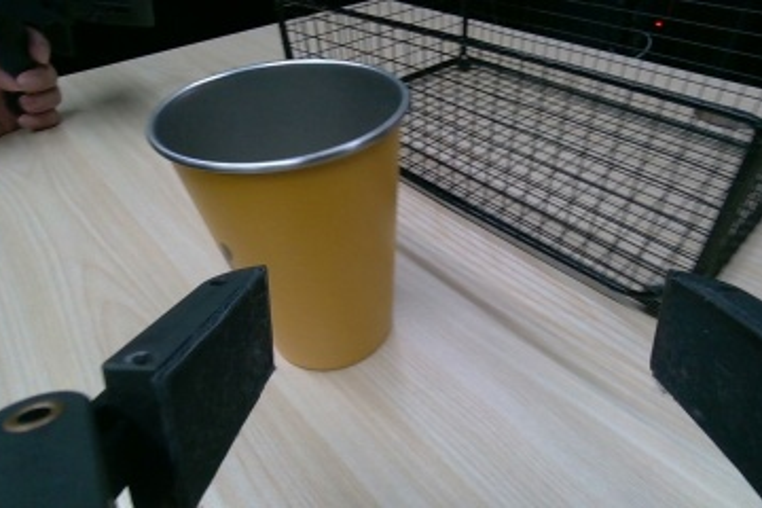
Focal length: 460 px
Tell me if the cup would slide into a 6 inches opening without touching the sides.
yes
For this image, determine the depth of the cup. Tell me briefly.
The depth of the cup is 5.4 inches.
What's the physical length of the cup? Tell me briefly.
The longest side of the cup is approximately 4.5 inches.
